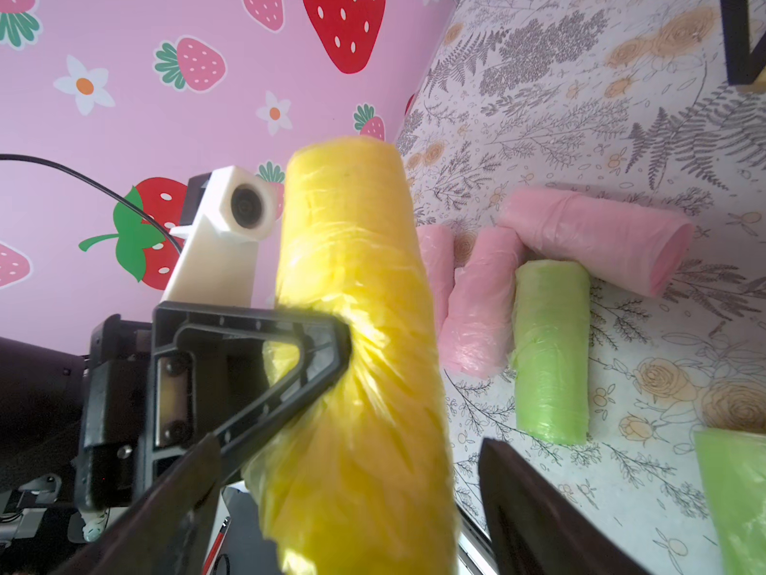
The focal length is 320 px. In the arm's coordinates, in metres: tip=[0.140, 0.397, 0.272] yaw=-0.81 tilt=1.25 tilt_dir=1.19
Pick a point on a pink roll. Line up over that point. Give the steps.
Pink roll: at (630, 241)
Spot straight below the gripper: (347, 464)
Offset right in the picture ≈ 0.070 m
Offset up in the picture ≈ 0.149 m
Picture right, in the arm's axes = (cos(yaw), sin(yaw)) = (cos(-0.81), sin(-0.81)) = (0.689, -0.724)
Picture up, in the arm's axes = (-sin(yaw), cos(yaw)) = (0.724, 0.689)
Move = offset right · picture right + offset up · picture up = 0.070 · (0.689, -0.724) + 0.149 · (0.724, 0.689) = (0.156, 0.052) m
Target = tip + move = (0.140, 0.397) + (0.156, 0.052) = (0.296, 0.449) m
Distance to move = √(0.156² + 0.052²) = 0.164 m
Lined up before moving (within 0.02 m)? 0.164 ≥ 0.02, so no
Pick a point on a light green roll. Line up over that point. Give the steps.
Light green roll: at (553, 283)
Spot straight below the gripper: (347, 464)
Offset right in the picture ≈ 0.013 m
Offset up in the picture ≈ 0.141 m
Picture right, in the arm's axes = (cos(yaw), sin(yaw)) = (cos(-0.81), sin(-0.81)) = (0.689, -0.724)
Picture up, in the arm's axes = (-sin(yaw), cos(yaw)) = (0.724, 0.689)
Move = offset right · picture right + offset up · picture up = 0.013 · (0.689, -0.724) + 0.141 · (0.724, 0.689) = (0.111, 0.088) m
Target = tip + move = (0.140, 0.397) + (0.111, 0.088) = (0.251, 0.485) m
Distance to move = √(0.111² + 0.088²) = 0.142 m
Lined up before moving (within 0.02 m)? 0.142 ≥ 0.02, so no
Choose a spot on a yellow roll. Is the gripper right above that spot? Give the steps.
Yellow roll: at (357, 264)
Spot straight below the gripper: (347, 464)
Offset right in the picture ≈ 0.021 m
Offset up in the picture ≈ 0.051 m
Picture right, in the arm's axes = (cos(yaw), sin(yaw)) = (cos(-0.81), sin(-0.81)) = (0.689, -0.724)
Picture up, in the arm's axes = (-sin(yaw), cos(yaw)) = (0.724, 0.689)
Move = offset right · picture right + offset up · picture up = 0.021 · (0.689, -0.724) + 0.051 · (0.724, 0.689) = (0.051, 0.020) m
Target = tip + move = (0.140, 0.397) + (0.051, 0.020) = (0.191, 0.417) m
Distance to move = √(0.051² + 0.020²) = 0.055 m
Lined up (within 0.02 m)? 0.055 ≥ 0.02, so no
